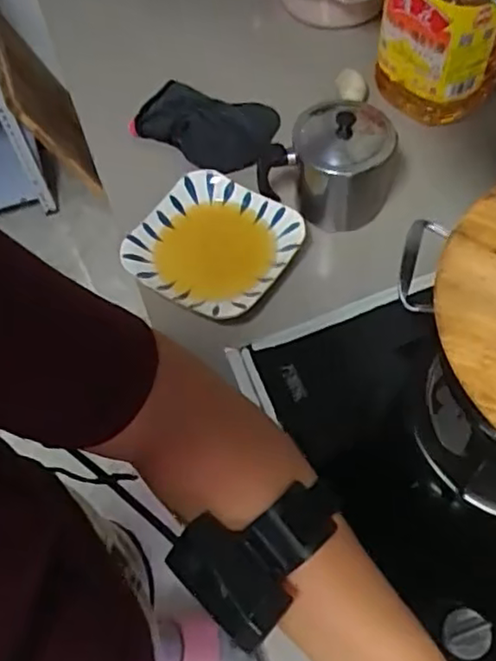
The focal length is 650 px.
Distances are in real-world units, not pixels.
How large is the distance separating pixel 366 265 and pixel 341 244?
0.042 metres

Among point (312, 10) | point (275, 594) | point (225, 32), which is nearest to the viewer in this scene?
point (275, 594)

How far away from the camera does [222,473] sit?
0.387m

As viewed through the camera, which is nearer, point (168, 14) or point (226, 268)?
point (226, 268)

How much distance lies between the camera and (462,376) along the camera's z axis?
1.619ft

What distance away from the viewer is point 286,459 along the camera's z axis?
1.289ft

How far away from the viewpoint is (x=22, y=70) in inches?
58.34

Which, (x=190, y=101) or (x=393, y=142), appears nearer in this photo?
(x=393, y=142)

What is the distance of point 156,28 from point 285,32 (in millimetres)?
369

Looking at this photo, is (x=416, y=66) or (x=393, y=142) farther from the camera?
(x=416, y=66)

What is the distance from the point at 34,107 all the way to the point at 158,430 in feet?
4.348

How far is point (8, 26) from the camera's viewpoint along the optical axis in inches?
57.63

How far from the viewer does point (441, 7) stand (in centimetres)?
72.9

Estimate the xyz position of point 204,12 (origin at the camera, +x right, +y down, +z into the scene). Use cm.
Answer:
(-8.0, -58.6, 118.3)

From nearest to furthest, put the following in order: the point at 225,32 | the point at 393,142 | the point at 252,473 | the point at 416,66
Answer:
1. the point at 252,473
2. the point at 393,142
3. the point at 416,66
4. the point at 225,32

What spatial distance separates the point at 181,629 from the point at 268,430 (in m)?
0.960

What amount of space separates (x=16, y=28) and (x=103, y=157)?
0.364 meters

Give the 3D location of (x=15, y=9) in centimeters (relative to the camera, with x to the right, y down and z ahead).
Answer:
(-50.9, -70.2, 140.4)

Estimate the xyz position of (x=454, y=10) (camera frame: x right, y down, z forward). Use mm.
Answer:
(234, -362, 727)

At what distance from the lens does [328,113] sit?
76.1 centimetres

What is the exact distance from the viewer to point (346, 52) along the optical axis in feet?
3.341

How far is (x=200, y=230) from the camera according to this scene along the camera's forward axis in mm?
822

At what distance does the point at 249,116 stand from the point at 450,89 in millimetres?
273
